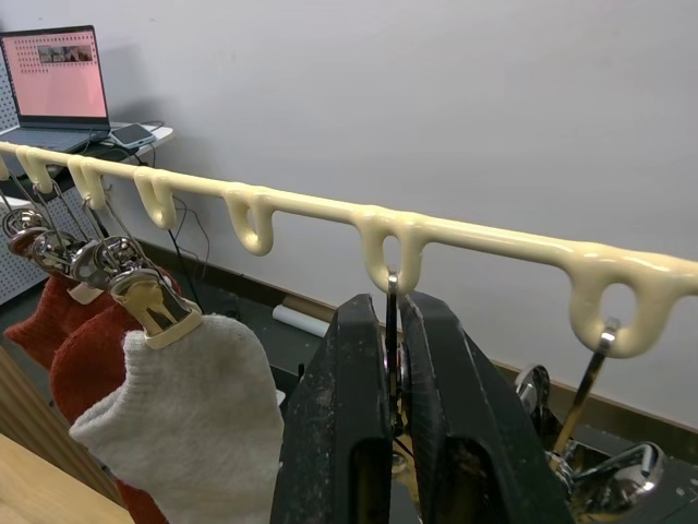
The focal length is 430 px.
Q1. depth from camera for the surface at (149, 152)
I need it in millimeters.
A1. 938 mm.

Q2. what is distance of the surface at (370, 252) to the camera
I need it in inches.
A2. 4.0 in.

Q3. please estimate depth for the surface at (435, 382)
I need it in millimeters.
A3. 67 mm.

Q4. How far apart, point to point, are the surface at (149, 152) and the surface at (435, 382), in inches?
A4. 40.0 in.

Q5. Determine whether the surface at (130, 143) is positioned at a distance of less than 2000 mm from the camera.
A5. Yes.

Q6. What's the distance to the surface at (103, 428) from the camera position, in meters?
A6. 0.143 m.

